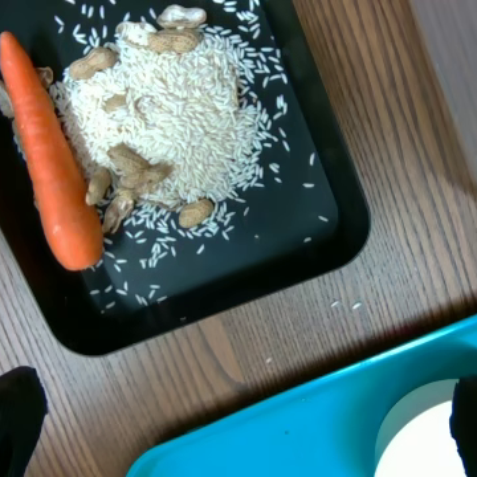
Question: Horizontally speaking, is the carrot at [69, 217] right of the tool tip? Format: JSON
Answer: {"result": false}

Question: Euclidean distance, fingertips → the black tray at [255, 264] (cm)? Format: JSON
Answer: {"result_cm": 17.4}

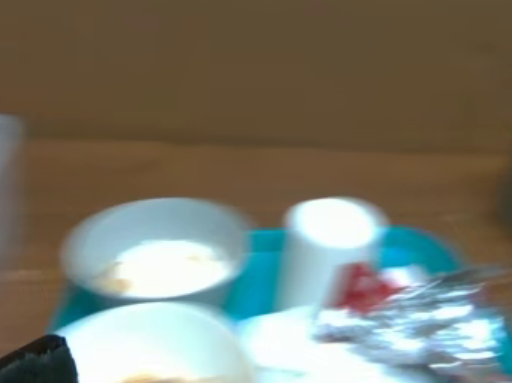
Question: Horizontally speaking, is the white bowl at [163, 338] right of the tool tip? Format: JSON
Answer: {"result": false}

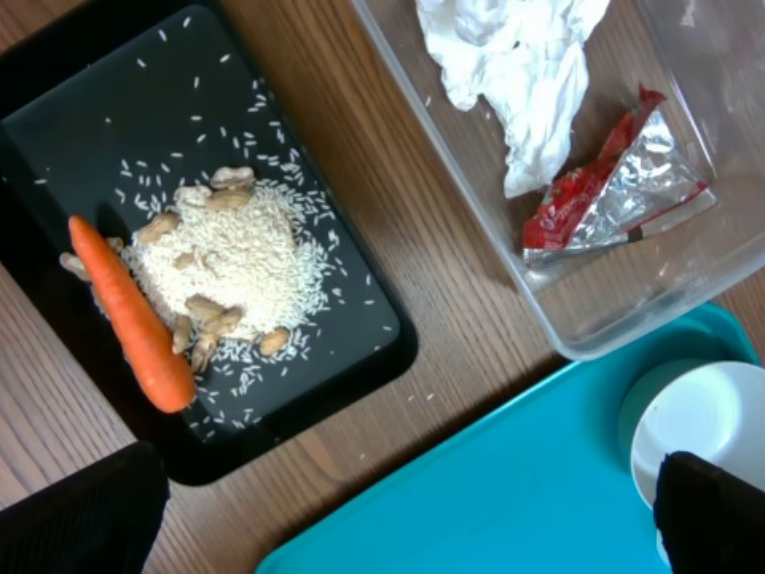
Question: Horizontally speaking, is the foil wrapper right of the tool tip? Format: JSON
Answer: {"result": true}

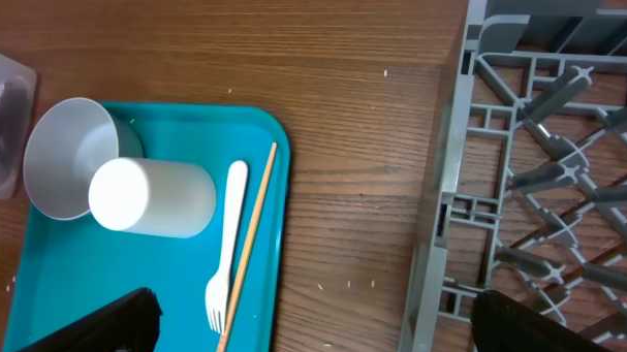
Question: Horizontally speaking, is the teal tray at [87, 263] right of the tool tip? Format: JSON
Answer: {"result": false}

